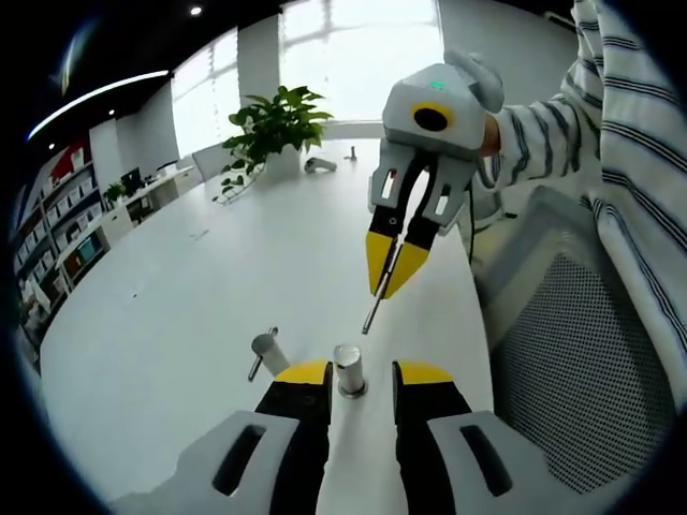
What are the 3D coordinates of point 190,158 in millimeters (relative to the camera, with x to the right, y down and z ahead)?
(-2708, -1693, 2630)

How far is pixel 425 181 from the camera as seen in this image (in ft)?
2.06

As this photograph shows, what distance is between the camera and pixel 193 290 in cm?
29.5

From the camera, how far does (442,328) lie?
229mm

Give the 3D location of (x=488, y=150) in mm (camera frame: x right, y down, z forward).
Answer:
(130, -112, 179)

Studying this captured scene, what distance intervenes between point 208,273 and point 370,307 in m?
0.28

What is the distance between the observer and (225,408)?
0.517 feet

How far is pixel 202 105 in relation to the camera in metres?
2.12

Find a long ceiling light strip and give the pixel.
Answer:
[99, 91]

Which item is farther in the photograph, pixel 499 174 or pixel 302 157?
pixel 302 157

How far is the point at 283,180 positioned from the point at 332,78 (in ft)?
6.24

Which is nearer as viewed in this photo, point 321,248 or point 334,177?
point 321,248

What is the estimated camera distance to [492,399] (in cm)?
15.6

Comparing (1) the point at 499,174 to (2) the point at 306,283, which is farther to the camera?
(2) the point at 306,283

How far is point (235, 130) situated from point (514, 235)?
10.807 ft

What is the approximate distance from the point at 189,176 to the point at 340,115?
81.93 inches

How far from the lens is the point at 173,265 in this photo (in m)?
0.35

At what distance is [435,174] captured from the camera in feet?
0.53

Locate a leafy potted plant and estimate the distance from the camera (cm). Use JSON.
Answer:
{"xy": [273, 122], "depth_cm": 62.7}
